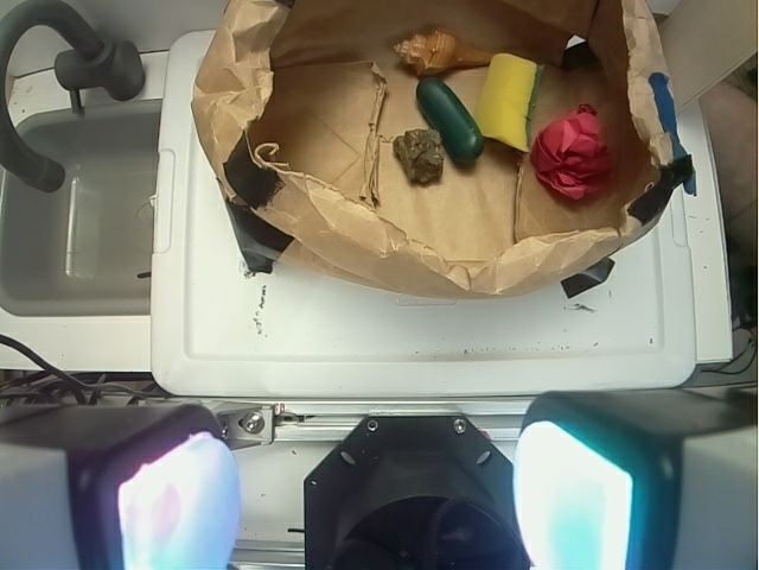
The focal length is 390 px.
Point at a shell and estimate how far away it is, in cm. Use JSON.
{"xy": [435, 52], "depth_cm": 28.0}
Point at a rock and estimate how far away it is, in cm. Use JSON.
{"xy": [418, 149], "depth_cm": 26.7}
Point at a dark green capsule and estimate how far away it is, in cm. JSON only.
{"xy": [444, 112], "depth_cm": 27.8}
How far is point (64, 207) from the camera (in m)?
0.384
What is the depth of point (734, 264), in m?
0.290
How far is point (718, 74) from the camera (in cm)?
24.5
